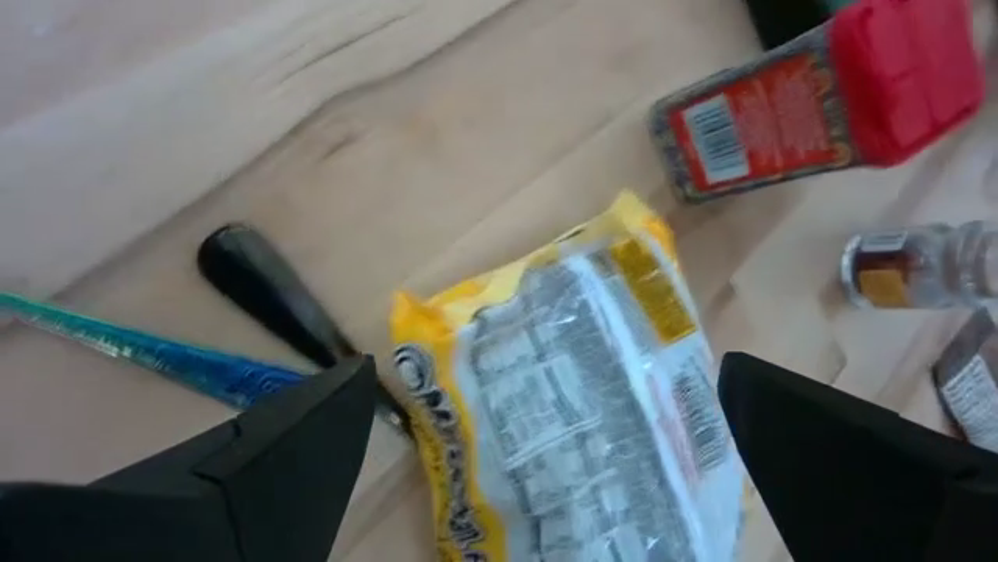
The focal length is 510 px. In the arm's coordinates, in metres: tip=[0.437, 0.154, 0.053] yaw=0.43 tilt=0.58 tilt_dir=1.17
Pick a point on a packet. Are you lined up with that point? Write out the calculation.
Packet: pixel (555, 361)
Spot straight below the gripper: (489, 359)
Gap right in the picture ≈ 0.020 m
Gap up in the picture ≈ -0.002 m
Picture right, in the arm's axes = (cos(yaw), sin(yaw)) = (cos(0.43), sin(0.43)) = (0.909, 0.417)
Picture up, in the arm's axes = (-sin(yaw), cos(yaw)) = (-0.417, 0.909)
Move = gap right × picture right + gap up × picture up = 0.020 × (0.909, 0.417) + (-0.002) × (-0.417, 0.909) = (0.019, 0.007) m
Target = tip + move = (0.437, 0.154) + (0.019, 0.007) = (0.456, 0.161) m
Length of the move = √(0.019² + 0.007²) = 0.02025 m
Lined up (within 0.02 m)? 0.02025 ≥ 0.02, so no
